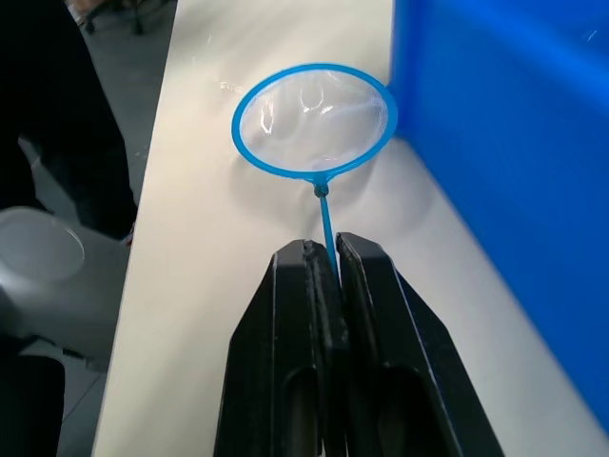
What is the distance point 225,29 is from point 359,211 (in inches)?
10.79

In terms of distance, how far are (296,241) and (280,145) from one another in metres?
0.097

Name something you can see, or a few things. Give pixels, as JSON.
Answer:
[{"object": "net", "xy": [314, 119]}]

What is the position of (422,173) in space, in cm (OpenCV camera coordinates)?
(6.1, -2.7, 19.4)

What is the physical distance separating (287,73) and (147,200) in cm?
10.4

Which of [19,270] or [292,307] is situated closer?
[292,307]

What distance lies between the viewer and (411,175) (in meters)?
0.193

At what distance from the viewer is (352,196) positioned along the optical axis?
0.625ft

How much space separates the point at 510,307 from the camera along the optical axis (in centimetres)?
14.4

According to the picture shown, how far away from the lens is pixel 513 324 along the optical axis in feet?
0.456

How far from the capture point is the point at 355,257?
0.250 ft

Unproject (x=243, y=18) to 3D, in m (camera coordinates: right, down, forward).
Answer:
(-0.062, -0.205, 0.367)

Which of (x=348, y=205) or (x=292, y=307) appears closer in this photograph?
(x=292, y=307)

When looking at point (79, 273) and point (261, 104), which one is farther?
point (79, 273)

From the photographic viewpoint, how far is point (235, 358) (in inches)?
2.43

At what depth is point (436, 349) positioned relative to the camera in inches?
2.40

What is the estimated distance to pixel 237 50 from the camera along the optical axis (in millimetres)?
329

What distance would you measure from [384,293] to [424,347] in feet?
0.037
